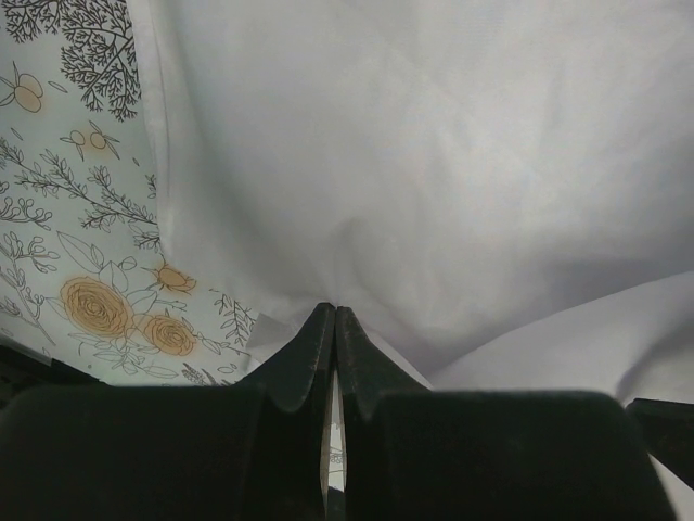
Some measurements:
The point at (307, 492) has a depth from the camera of 64 millimetres.
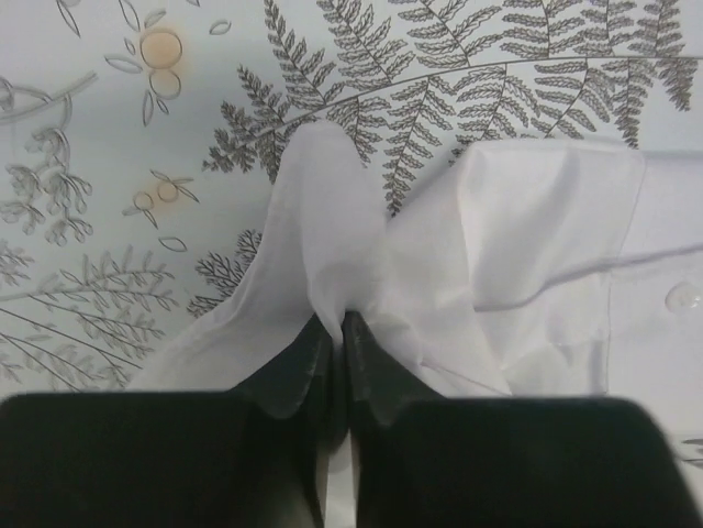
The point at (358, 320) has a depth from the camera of 129 millimetres.
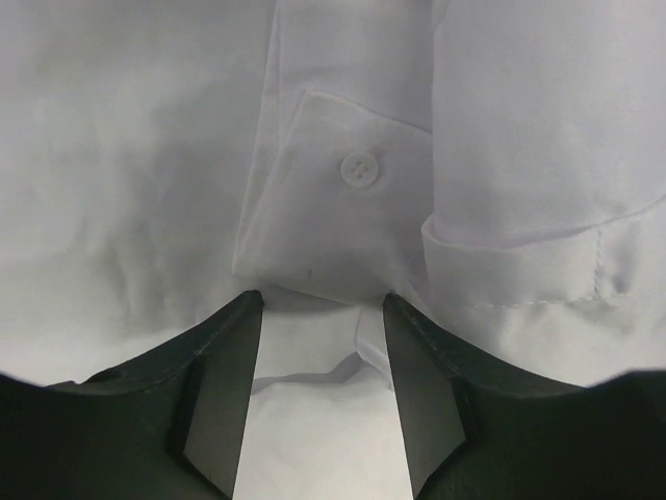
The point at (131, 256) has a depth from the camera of 133 millimetres.
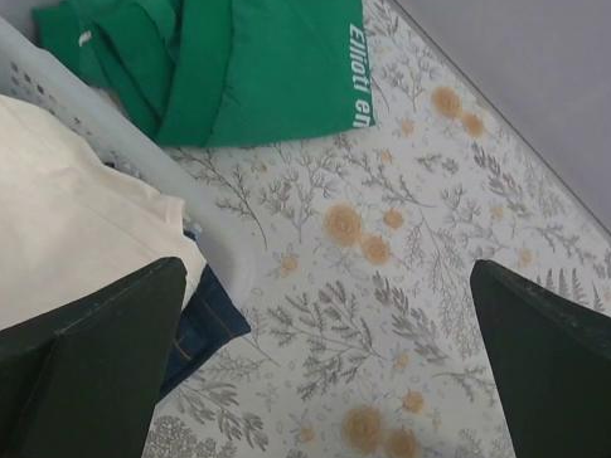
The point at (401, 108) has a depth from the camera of 526 millimetres.
